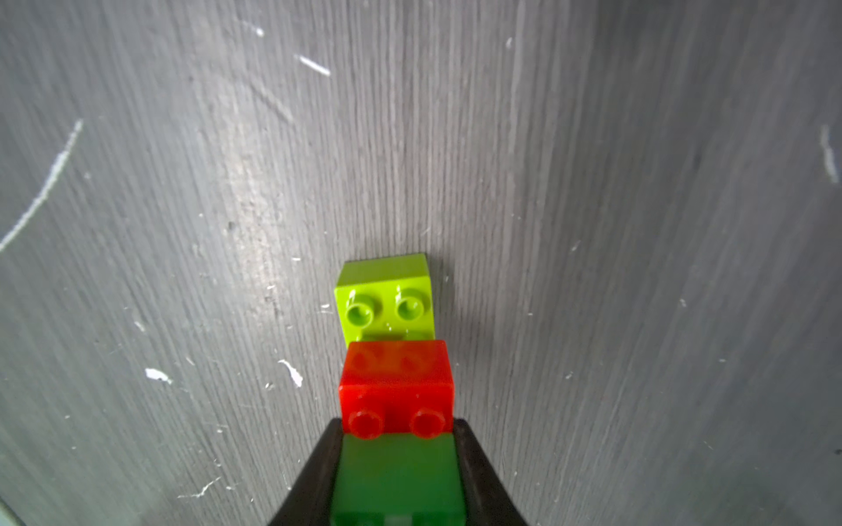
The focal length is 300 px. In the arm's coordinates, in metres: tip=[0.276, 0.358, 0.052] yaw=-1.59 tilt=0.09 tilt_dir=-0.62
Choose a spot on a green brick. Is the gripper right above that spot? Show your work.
Green brick: pixel (395, 474)
Spot straight below the gripper: (404, 353)
Error right in the image ≈ -0.004 m
Error up in the image ≈ 0.011 m, after correcting for the viewing angle (in raw pixels, the point is below the landing spot)
Image right, in the arm's axes = (cos(yaw), sin(yaw)) = (cos(-1.59), sin(-1.59)) = (-0.019, -1.000)
Image up, in the arm's axes = (-sin(yaw), cos(yaw)) = (1.000, -0.019)
Move = error right * image right + error up * image up = -0.004 * (-0.019, -1.000) + 0.011 * (1.000, -0.019) = (0.011, 0.004) m
New position = tip + move = (0.276, 0.358) + (0.011, 0.004) = (0.287, 0.362) m
Distance to move = sqrt(0.011^2 + 0.004^2) = 0.012 m
Lined up (within 0.02 m)? 0.012 < 0.02, so yes
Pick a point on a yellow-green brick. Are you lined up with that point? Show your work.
Yellow-green brick: pixel (387, 300)
Spot straight below the gripper: (404, 353)
Error right in the image ≈ -0.006 m
Error up in the image ≈ 0.037 m
Image right, in the arm's axes = (cos(yaw), sin(yaw)) = (cos(-1.59), sin(-1.59)) = (-0.019, -1.000)
Image up, in the arm's axes = (-sin(yaw), cos(yaw)) = (1.000, -0.019)
Move = error right * image right + error up * image up = -0.006 * (-0.019, -1.000) + 0.037 * (1.000, -0.019) = (0.037, 0.005) m
New position = tip + move = (0.276, 0.358) + (0.037, 0.005) = (0.313, 0.363) m
Distance to move = sqrt(0.037^2 + 0.005^2) = 0.037 m
Lined up (within 0.02 m)? 0.037 >= 0.02, so no
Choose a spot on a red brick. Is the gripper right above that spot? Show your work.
Red brick: pixel (395, 382)
Spot straight below the gripper: (404, 353)
Error right in the image ≈ -0.004 m
Error up in the image ≈ 0.027 m, after correcting for the viewing angle (in raw pixels, the point is below the landing spot)
Image right, in the arm's axes = (cos(yaw), sin(yaw)) = (cos(-1.59), sin(-1.59)) = (-0.019, -1.000)
Image up, in the arm's axes = (-sin(yaw), cos(yaw)) = (1.000, -0.019)
Move = error right * image right + error up * image up = -0.004 * (-0.019, -1.000) + 0.027 * (1.000, -0.019) = (0.027, 0.003) m
New position = tip + move = (0.276, 0.358) + (0.027, 0.003) = (0.303, 0.361) m
Distance to move = sqrt(0.027^2 + 0.003^2) = 0.027 m
Lined up (within 0.02 m)? 0.027 >= 0.02, so no
